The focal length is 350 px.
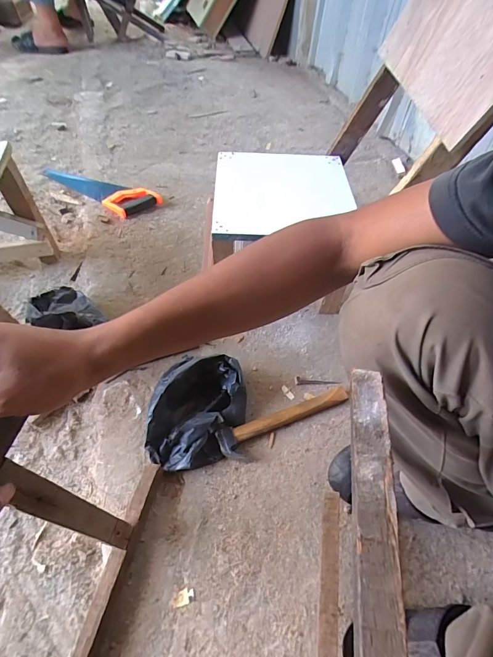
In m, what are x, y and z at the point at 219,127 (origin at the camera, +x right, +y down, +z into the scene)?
(-0.102, -0.743, 1.301)

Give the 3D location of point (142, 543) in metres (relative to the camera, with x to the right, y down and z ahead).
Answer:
(-0.149, 0.307, 0.502)

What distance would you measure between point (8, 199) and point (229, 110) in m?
1.022

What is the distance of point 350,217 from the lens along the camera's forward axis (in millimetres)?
317

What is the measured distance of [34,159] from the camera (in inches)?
44.98

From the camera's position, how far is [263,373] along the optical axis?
0.683 meters

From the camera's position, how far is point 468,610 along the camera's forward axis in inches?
16.67

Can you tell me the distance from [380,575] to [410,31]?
80.1 centimetres

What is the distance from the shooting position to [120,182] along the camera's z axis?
1073mm

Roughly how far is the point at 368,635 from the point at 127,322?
24.1 cm

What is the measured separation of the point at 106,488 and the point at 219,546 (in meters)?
0.194

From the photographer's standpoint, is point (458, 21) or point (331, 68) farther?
point (331, 68)

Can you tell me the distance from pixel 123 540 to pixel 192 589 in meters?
0.115

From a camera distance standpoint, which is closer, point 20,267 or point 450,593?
point 450,593

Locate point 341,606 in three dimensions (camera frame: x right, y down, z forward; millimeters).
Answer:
(127, 372, 470)

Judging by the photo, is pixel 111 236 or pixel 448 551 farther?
pixel 111 236

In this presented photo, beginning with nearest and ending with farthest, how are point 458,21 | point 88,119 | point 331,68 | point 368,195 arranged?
point 458,21 → point 368,195 → point 88,119 → point 331,68

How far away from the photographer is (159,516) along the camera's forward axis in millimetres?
528

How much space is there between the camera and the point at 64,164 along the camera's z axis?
111.4 cm

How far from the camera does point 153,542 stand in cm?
50.6

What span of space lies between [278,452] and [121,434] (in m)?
0.269

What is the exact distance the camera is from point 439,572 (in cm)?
49.6

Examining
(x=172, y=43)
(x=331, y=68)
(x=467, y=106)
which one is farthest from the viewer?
(x=172, y=43)
